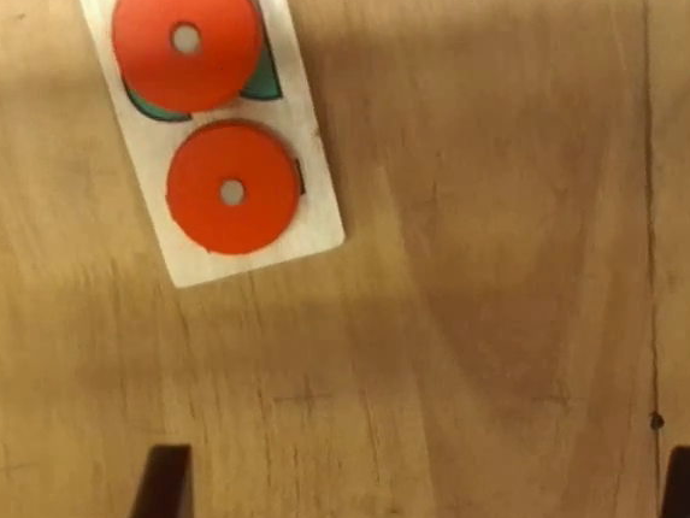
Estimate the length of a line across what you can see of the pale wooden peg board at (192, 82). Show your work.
True size ~ 5.3 cm
Edges: (113, 104), (300, 54)
Size in the image = sqrt((300 - 113)**2 + (104 - 54)**2) = 194 px
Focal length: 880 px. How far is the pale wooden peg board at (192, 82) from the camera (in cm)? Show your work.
Distance from the camera = focal length * true size / size in the image = 880 * 5.3 / 194 = 24.0 cm
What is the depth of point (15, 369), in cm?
28.5
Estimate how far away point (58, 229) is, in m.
0.27
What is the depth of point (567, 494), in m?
0.30
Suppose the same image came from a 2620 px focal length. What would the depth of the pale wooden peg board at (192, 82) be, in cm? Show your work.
Distance from the camera = focal length * true size / size in the image = 2620 * 5.3 / 194 = 71.6 cm
